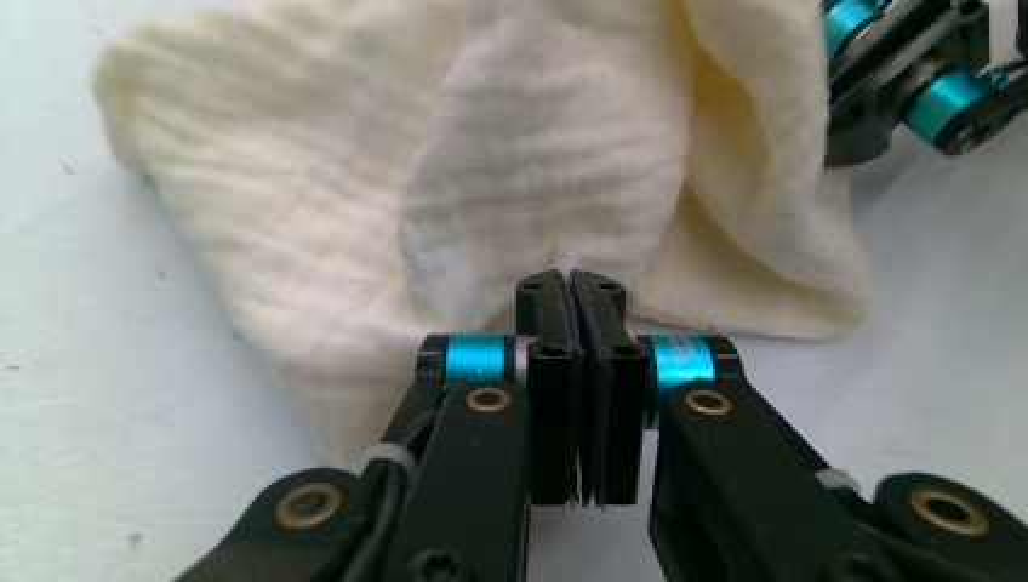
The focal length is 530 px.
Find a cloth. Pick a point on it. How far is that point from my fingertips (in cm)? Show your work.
Where the fingertips would meet: pixel (559, 326), depth: about 11.4 cm
Cloth: pixel (352, 139), depth: about 13.8 cm
Forward = object depth - fingertip depth = 13.8 - 11.4 = 2.4 cm
Right of the fingertips: about -5.2 cm
Down from the fingertips: about -4.7 cm
Straight-line distance = sqrt(forward^2 + right^2 + down^2) = sqrt(2.4^2 + (-5.2)^2 + (-4.7)^2) = 7.4 cm
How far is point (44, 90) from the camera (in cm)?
18.0
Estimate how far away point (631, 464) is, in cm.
8.0
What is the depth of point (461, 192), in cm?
10.5
